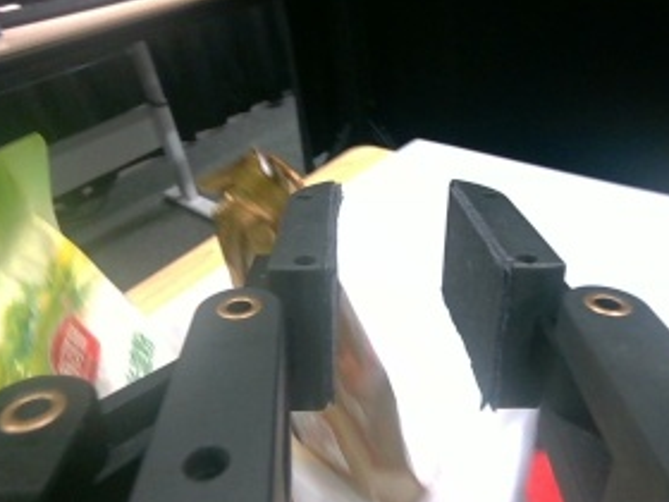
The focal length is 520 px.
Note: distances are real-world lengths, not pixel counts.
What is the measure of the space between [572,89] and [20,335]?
1.21 m

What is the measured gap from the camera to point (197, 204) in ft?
6.01

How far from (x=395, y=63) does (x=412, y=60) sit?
53mm

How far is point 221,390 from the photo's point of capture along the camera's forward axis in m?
0.06

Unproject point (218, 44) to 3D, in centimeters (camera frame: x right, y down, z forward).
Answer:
(-50.2, -90.0, 224.9)

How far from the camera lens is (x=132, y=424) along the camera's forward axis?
68mm

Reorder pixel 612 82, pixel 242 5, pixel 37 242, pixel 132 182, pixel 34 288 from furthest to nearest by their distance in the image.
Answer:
1. pixel 132 182
2. pixel 242 5
3. pixel 612 82
4. pixel 37 242
5. pixel 34 288

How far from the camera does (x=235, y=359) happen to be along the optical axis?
2.56 inches

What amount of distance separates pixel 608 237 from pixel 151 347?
1.167ft

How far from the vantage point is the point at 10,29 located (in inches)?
45.03

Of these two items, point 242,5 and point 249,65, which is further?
point 249,65

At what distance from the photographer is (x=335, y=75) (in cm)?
142.2

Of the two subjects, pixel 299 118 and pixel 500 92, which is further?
pixel 299 118

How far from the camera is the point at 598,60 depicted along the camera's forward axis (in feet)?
3.45

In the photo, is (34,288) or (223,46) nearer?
(34,288)

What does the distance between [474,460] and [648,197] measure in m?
0.31

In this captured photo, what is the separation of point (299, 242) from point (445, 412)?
24.1cm

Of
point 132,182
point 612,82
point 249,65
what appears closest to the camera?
point 612,82

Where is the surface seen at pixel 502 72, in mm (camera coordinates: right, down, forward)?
(407, -430, 1220)

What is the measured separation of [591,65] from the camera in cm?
106.5

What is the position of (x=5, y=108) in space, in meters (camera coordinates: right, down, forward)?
(-1.062, -0.461, 1.699)

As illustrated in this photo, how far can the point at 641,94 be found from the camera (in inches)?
40.04

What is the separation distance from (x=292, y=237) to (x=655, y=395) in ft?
0.19
